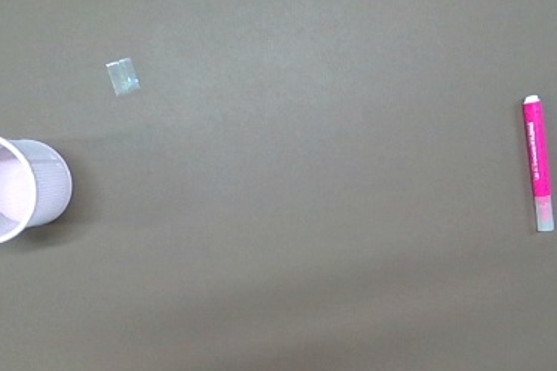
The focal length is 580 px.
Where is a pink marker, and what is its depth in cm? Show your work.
Position in the image: (532, 103)
Endpoints: (530, 95), (546, 230)
Apparent span = √((546 − 530)² + (230 − 95)²) = 136 px
Physical span ≈ 12.9 cm
Distance from the camera = focal length × physical span / apparent span = 580 × 12.9 / 136 = 55.0 cm
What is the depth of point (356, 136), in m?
0.54
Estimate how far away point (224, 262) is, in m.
0.56
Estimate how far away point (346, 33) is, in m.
0.52
